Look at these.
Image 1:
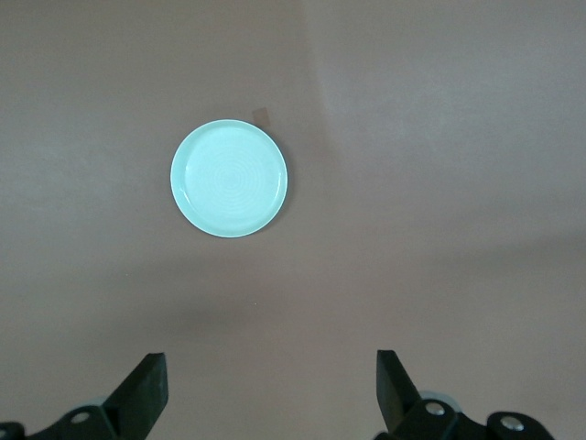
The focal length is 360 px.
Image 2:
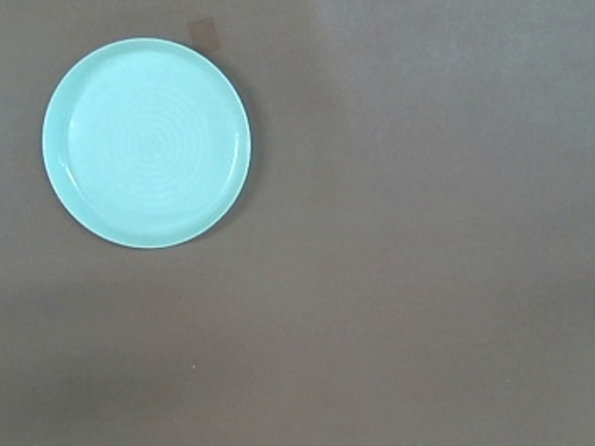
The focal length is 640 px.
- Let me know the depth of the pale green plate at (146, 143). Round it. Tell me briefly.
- The pale green plate at (146, 143) sits about 57 centimetres away.
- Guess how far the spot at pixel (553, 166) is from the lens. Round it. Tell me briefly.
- It's 59 centimetres away.
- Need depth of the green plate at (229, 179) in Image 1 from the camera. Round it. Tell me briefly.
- It's roughly 57 centimetres from the lens.
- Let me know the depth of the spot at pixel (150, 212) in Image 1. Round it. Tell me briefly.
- Roughly 58 centimetres.
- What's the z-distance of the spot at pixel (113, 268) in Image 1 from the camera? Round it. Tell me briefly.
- 59 centimetres.
